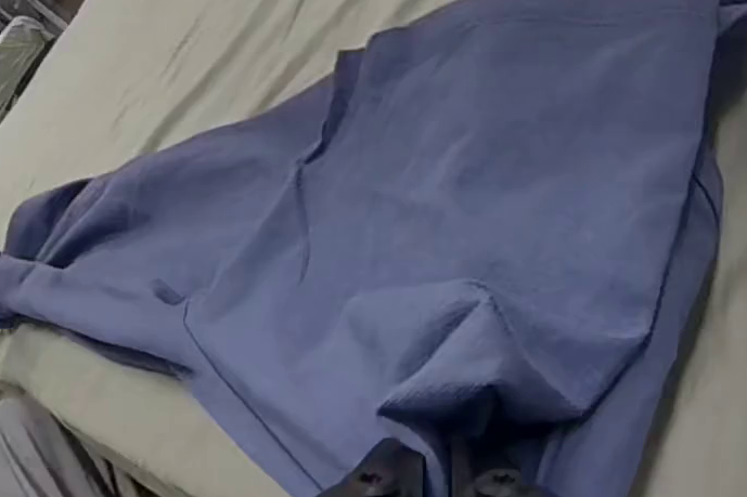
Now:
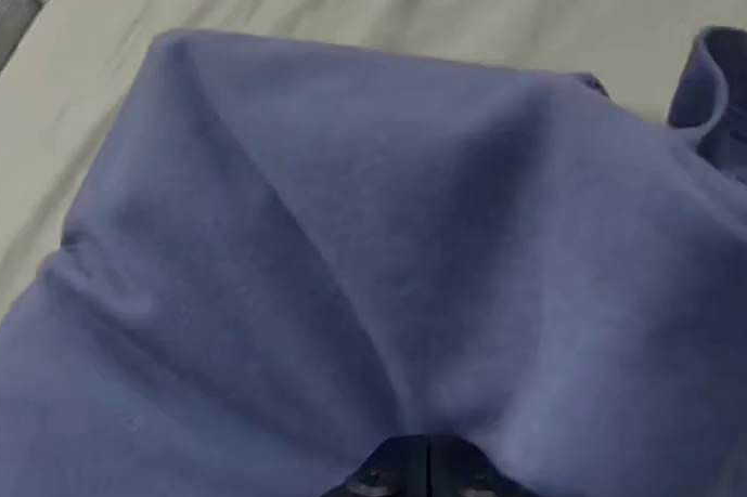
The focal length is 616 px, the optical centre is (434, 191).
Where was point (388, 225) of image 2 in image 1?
[396, 105]
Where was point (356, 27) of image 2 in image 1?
[367, 34]
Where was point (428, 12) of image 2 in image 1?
[411, 23]
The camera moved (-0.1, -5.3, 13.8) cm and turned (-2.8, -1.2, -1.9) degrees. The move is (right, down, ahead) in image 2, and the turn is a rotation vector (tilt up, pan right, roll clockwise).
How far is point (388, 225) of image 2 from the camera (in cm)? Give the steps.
In image 1: (396, 105)
Lens distortion: small
Without the rotation = (396, 105) rotated by (2.8, 1.2, 1.9) degrees = (412, 73)
Parallax in y = 73 - 225 = -152 px
Pixels from centre = 73 - 191 = -118 px
Depth = (focal length * move down - pixels from centre * move ahead) / parallax = (616 * (-5.3) - (-118) * 13.8) / (-152) = (-3264.8 - (-1628.4)) / (-152) = -1636.4 / (-152) = 10.8 cm
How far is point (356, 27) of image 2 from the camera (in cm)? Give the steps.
In image 1: (367, 34)
Lens distortion: small
Without the rotation = (367, 34) rotated by (2.8, 1.2, 1.9) degrees = (385, 0)
Parallax in x = 385 - 356 = 29 px
Pixels from centre = 385 - 434 = -49 px
Depth = (focal length * move right - pixels from centre * move ahead) / parallax = (616 * (-0.1) - (-49) * 13.8) / 29 = (-61.6 - (-676.2)) / 29 = 614.6 / 29 = 21.2 cm
